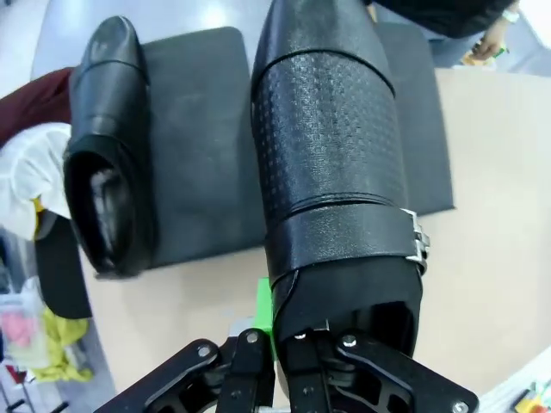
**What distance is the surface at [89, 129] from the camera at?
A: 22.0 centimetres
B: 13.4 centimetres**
A: 22.0 centimetres

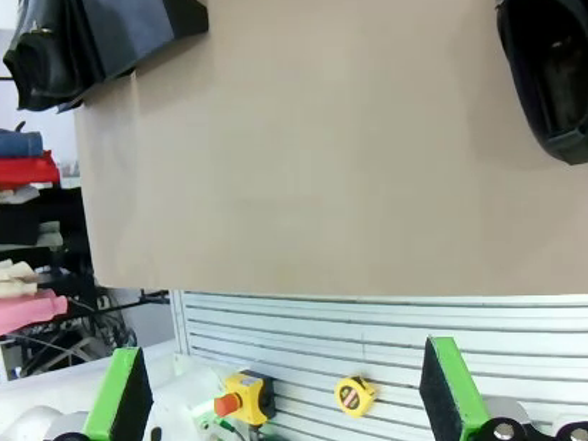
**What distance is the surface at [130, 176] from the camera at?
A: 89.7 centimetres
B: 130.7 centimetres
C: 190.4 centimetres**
A: 89.7 centimetres

